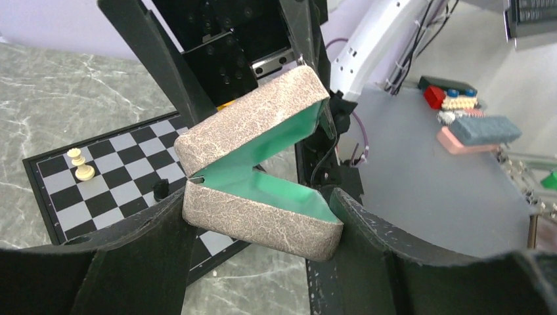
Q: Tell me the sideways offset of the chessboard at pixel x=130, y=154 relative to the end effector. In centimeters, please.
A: It's 24.7cm left.
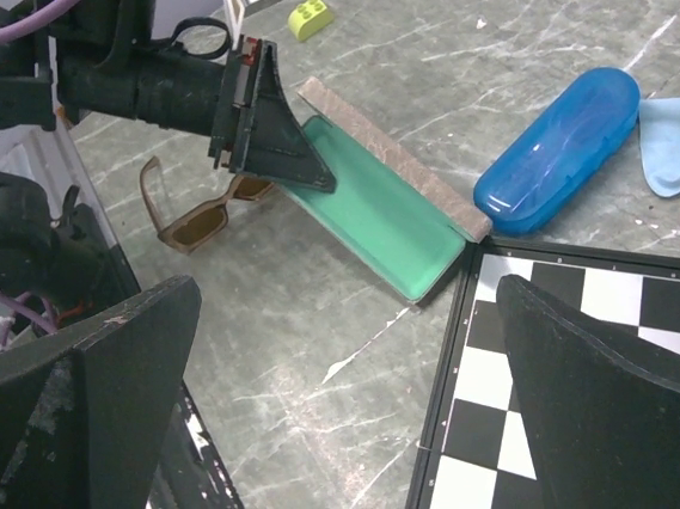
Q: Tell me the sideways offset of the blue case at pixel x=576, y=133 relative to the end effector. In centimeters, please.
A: It's 16.6cm right.
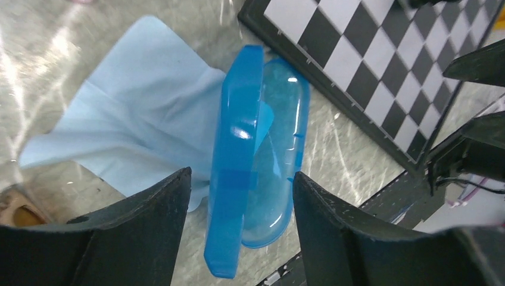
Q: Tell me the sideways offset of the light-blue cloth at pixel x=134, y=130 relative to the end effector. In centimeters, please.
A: It's 7.3cm left.
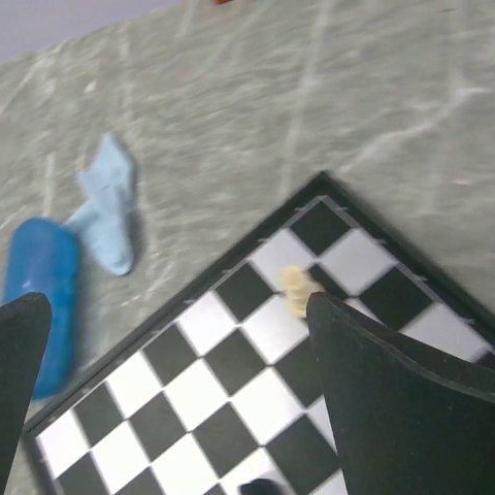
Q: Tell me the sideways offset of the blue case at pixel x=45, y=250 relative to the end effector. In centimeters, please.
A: It's 12.2cm left.
